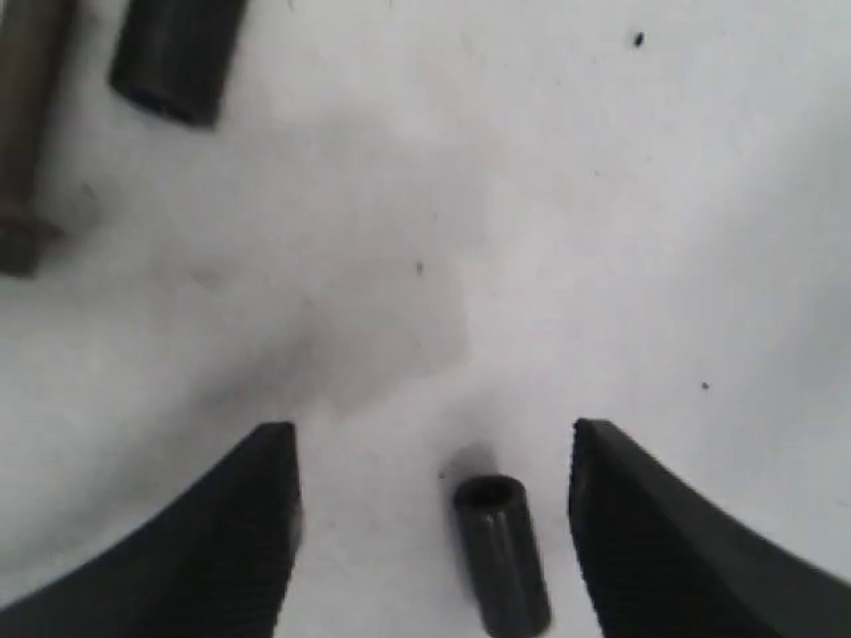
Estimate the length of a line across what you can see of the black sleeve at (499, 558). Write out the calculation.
Actual size ≈ 1.7 cm
Endpoints: (467, 565), (537, 550)
Size in pixels = √((537 − 467)² + (565 − 550)²) = 72 px
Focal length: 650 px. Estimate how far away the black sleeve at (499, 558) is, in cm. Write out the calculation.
Distance = focal length × actual size ÷ size in pixels = 650 × 1.7 ÷ 72 = 15.3 cm
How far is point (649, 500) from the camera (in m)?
0.087
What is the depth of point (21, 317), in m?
0.116
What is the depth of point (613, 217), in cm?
19.1
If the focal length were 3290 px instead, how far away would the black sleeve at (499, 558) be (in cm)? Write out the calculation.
Distance = focal length × actual size ÷ size in pixels = 3290 × 1.7 ÷ 72 = 77.7 cm
